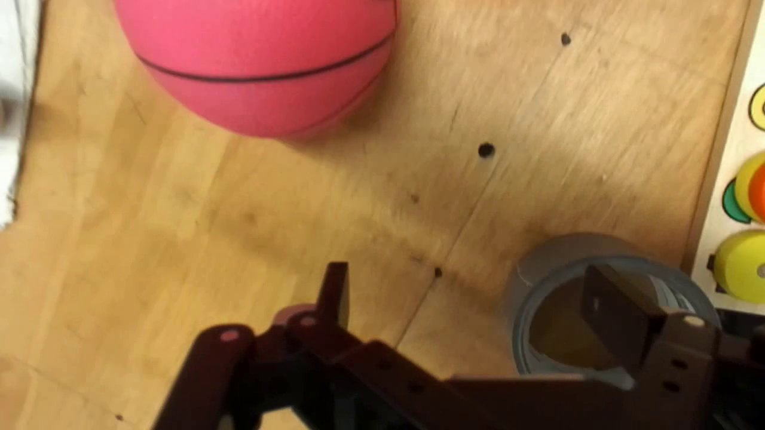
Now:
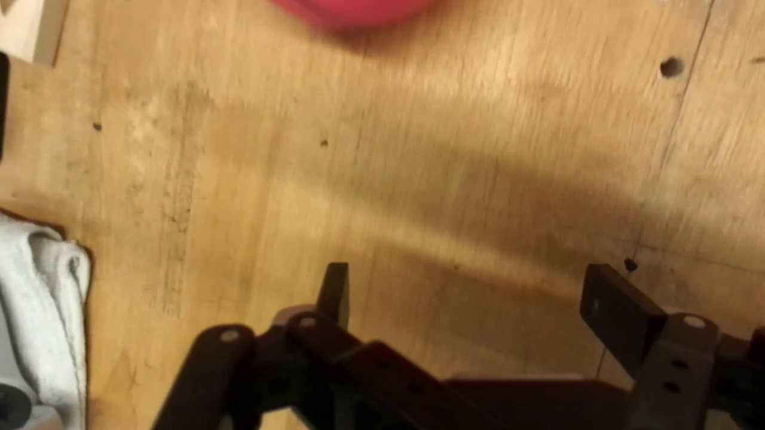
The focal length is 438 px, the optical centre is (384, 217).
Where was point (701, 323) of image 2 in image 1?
on the gripper
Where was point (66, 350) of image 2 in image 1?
[16, 46]
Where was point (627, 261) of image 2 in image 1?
[564, 36]
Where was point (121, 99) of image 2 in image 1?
out of view
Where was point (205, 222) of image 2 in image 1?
out of view
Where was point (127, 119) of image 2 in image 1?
out of view
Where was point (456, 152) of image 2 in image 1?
out of view
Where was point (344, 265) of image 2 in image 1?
on the gripper
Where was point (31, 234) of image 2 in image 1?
out of view
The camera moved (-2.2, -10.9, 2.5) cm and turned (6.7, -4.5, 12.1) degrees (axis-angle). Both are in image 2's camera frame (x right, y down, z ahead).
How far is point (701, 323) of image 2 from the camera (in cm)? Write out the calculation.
Match in image 1: it moves with the camera, so can't triangulate
Estimated depth ≈ 11.5 cm
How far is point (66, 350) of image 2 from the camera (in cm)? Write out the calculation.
Match in image 1: (16, 46)
Lens distortion: small
With the camera's turn undone = (16, 46) rotated by (-6.7, 4.5, -12.1) degrees = (60, 180)
Disparity in y = 180 - 350 = -170 px
Pixels from centre = 180 - 217 = -37 px
Depth = (focal length * move down - pixels from centre * move ahead) / disparity = (438 * (-10.9) - (-37) * 2.5) / (-170) = (-4774.2 - (-92.5)) / (-170) = -4681.7 / (-170) = 27.5 cm
